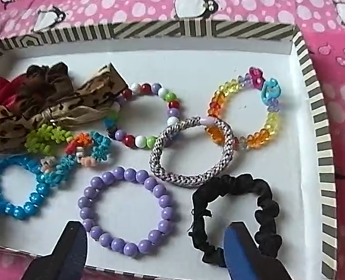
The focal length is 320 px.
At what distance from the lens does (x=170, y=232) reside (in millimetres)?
199

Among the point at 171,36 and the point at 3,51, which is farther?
the point at 3,51

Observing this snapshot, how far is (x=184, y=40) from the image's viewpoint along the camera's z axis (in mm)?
296

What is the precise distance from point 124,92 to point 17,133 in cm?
9.8

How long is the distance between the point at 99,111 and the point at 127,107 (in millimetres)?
31

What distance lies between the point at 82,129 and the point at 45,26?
0.648ft

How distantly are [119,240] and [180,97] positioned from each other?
13.3 cm

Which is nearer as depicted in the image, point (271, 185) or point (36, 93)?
point (271, 185)

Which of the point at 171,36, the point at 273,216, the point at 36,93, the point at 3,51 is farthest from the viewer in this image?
the point at 3,51

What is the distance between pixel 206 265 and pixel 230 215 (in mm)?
37

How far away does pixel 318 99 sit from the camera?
215 mm

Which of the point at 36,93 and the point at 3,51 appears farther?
the point at 3,51

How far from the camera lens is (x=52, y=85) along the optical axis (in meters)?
0.271

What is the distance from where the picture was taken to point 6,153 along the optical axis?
237 millimetres

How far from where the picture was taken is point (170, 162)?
0.234 meters

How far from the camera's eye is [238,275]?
97 mm

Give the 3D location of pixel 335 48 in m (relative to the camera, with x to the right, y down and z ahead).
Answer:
(0.171, -0.095, 0.289)

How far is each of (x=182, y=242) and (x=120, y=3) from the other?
11.54 inches

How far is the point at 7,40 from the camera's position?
1.039 feet

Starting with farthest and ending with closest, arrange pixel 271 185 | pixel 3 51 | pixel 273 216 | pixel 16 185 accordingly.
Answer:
1. pixel 3 51
2. pixel 16 185
3. pixel 271 185
4. pixel 273 216

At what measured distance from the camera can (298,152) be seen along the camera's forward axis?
0.227m

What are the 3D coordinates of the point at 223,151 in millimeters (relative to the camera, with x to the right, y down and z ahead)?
(37, 9, 228)

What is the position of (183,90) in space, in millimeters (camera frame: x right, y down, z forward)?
(10, -43, 274)
